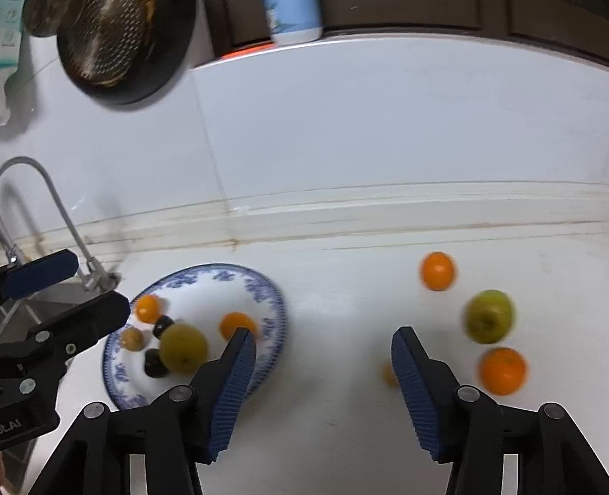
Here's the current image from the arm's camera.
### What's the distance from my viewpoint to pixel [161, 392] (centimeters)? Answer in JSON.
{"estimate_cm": 25}

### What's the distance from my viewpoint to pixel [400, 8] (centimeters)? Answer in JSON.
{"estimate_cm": 29}

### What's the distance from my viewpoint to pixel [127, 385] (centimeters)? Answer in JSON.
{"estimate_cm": 26}

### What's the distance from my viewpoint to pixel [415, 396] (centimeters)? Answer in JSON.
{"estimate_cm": 8}

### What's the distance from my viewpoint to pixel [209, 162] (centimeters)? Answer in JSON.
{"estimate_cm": 39}

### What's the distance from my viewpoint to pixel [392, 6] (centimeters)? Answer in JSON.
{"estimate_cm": 29}

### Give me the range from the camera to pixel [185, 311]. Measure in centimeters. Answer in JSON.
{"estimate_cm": 34}

